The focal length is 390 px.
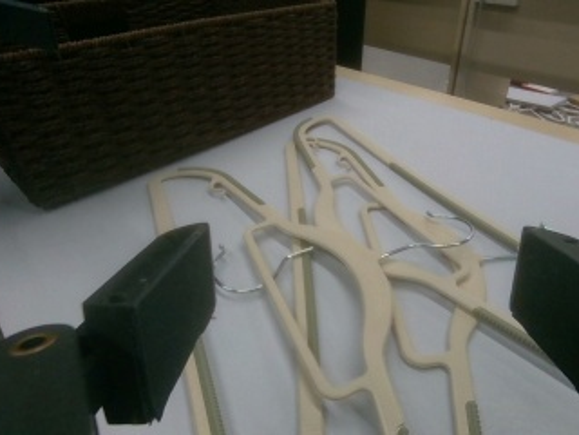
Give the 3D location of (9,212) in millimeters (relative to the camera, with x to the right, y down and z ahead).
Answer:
(-237, -4, 359)

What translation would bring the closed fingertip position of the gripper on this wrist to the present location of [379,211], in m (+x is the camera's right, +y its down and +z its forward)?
(0.055, -0.012, 0.211)

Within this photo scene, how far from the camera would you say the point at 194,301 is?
9.0 cm

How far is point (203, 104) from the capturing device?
0.406 m

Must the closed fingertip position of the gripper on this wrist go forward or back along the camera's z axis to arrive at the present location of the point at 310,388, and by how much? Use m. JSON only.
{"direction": "forward", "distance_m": 0.090}

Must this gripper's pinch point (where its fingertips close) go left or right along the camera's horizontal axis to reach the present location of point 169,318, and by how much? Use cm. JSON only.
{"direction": "left", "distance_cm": 4.3}

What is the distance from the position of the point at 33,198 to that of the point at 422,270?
318 mm

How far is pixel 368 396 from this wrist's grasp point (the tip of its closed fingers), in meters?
0.121

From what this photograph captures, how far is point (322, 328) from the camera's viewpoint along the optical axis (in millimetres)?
233

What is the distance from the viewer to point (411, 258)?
27.4 cm

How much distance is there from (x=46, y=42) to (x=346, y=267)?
0.800 ft

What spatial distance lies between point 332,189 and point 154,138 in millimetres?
176

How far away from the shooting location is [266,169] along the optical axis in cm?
38.8

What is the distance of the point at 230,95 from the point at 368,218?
21.2 centimetres

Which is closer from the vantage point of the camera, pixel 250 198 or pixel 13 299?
pixel 13 299

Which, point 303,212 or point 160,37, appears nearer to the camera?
point 303,212

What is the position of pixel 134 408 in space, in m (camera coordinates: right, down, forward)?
(-0.027, 0.033, 0.071)

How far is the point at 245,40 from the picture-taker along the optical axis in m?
0.409

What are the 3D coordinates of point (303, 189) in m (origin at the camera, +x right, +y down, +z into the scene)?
(0.013, -0.025, 0.356)

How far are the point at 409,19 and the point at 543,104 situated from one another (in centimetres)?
93.1

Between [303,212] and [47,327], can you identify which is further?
[303,212]

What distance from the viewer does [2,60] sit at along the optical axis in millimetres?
292

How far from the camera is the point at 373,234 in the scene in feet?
0.970

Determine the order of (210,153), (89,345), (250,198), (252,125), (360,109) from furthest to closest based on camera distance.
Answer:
(360,109) > (252,125) > (210,153) > (250,198) > (89,345)

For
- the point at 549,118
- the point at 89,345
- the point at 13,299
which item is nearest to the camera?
the point at 89,345

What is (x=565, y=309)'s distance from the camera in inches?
3.01

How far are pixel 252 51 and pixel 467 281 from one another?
31.7 centimetres
